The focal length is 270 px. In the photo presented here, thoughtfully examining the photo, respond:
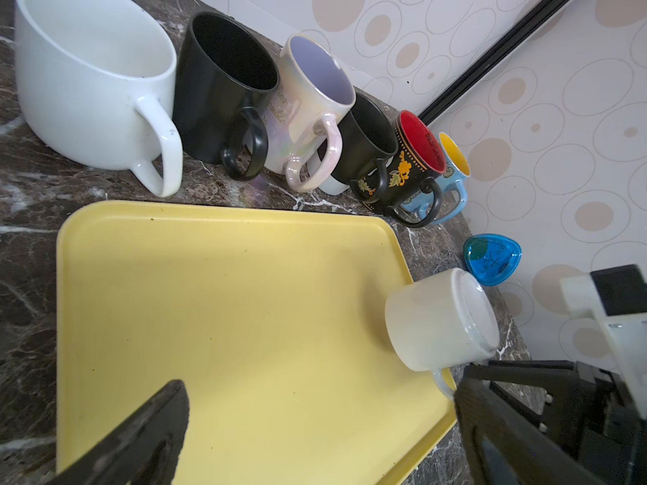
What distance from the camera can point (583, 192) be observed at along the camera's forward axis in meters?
0.580

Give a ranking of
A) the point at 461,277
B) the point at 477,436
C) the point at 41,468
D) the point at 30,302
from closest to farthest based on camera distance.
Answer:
1. the point at 477,436
2. the point at 41,468
3. the point at 30,302
4. the point at 461,277

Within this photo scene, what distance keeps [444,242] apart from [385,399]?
35.6cm

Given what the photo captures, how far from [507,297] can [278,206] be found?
65.2 centimetres

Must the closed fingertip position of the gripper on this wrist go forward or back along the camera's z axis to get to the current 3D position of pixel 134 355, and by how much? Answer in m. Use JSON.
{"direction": "forward", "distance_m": 0.088}

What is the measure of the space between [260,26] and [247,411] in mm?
568

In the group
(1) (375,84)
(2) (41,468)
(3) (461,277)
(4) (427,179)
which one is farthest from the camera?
(1) (375,84)

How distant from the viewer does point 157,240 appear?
0.222m

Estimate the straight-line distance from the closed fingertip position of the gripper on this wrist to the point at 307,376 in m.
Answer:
0.172

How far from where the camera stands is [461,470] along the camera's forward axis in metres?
0.323

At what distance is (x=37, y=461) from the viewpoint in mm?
142

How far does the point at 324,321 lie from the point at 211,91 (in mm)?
225

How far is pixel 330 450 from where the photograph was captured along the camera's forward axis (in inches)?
9.33

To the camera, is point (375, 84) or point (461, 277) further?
point (375, 84)

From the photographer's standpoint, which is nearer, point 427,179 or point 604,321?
point 604,321

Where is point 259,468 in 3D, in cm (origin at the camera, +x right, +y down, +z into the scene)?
(-4.8, 15.6, 19.9)

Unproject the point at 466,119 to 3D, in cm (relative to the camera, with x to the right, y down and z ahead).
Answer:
(39.8, -32.2, 76.0)

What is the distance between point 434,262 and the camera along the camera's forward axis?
0.497 metres

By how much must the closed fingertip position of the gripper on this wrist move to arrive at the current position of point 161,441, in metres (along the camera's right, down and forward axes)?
(-0.047, 0.004, -0.014)

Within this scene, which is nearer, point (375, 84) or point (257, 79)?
point (257, 79)

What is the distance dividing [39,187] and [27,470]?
163 mm

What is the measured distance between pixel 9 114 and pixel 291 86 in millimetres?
214

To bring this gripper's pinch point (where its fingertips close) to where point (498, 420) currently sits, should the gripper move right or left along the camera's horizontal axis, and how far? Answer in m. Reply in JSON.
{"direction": "right", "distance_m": 0.048}

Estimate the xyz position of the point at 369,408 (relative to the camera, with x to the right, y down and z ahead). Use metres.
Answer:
(0.047, 0.160, 0.278)

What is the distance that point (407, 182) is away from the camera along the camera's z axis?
385 mm

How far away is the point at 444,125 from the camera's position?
806 mm

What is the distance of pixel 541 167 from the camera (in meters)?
0.635
